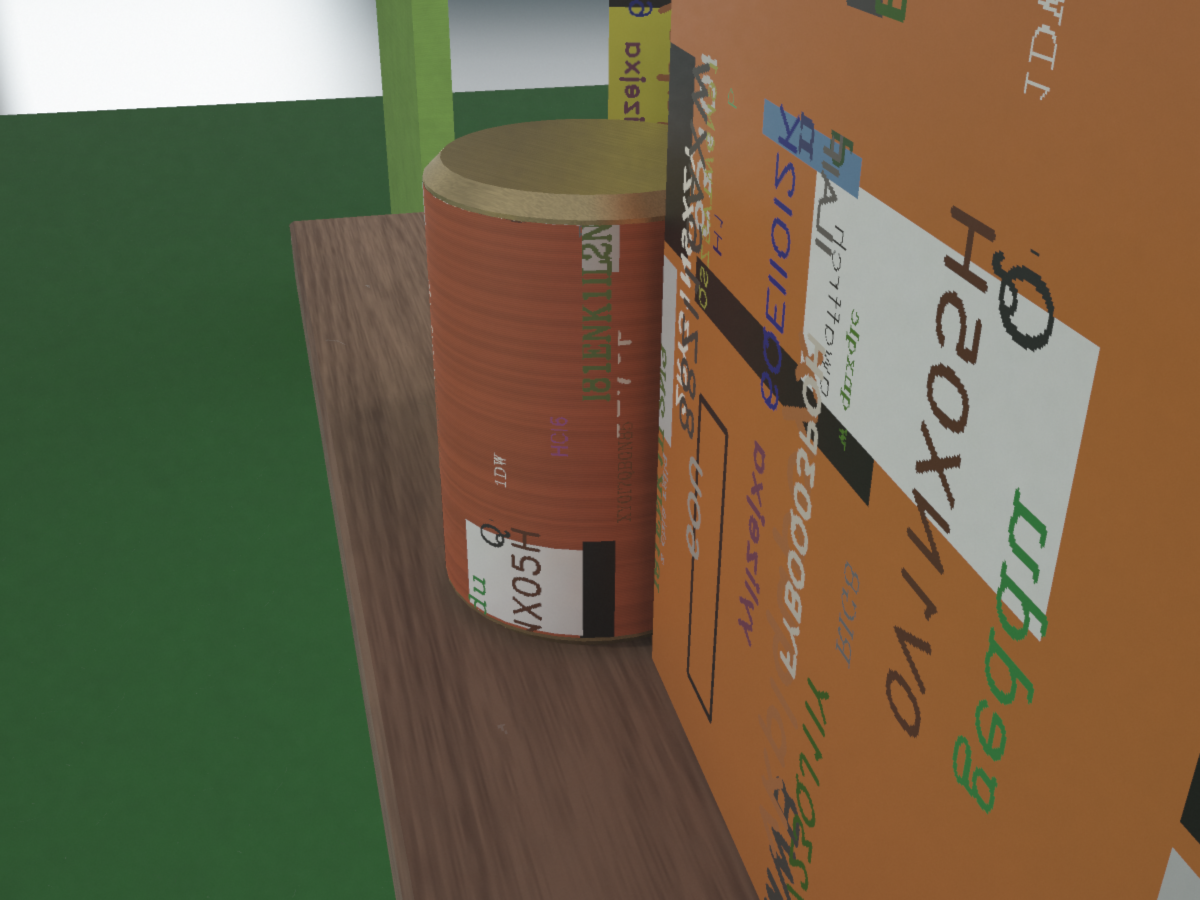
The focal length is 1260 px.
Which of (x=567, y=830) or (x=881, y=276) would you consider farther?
(x=567, y=830)

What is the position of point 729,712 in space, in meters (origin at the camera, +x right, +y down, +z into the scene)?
(0.025, 0.050, 0.239)

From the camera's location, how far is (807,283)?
0.179 m

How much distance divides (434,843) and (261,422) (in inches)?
79.47

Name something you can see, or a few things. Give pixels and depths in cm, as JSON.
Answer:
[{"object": "can", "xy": [550, 371], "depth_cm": 26.6}]

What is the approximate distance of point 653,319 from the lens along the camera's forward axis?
0.263 m

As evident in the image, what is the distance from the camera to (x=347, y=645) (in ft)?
5.301

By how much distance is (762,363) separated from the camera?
0.201 meters

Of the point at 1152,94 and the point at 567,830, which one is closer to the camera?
the point at 1152,94

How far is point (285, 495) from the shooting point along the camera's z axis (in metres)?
1.958

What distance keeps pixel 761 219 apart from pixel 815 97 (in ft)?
0.092

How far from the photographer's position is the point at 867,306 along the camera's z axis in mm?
161

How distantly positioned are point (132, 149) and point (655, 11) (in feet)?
12.626

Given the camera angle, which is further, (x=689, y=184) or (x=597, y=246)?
(x=597, y=246)

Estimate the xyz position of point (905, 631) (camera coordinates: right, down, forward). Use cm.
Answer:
(3.9, 2.3, 15.9)

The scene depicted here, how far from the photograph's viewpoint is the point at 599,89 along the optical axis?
4632 mm

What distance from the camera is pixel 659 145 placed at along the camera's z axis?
28.7 cm

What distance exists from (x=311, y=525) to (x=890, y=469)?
178.5 centimetres
